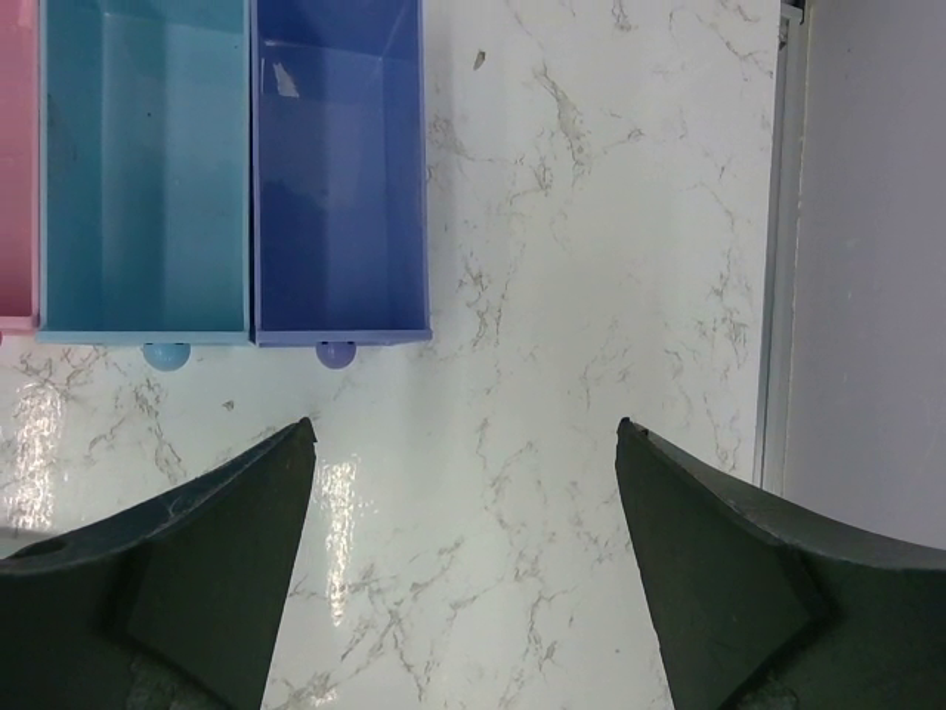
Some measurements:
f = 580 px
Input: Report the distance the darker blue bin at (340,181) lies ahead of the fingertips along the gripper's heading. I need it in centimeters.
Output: 19.9 cm
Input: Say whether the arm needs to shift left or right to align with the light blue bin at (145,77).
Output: Left
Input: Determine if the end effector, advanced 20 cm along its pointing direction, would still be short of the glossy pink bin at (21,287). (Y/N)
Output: N
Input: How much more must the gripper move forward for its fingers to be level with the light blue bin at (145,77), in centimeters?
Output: 21.3 cm
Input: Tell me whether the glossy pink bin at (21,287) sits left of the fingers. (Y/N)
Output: Y
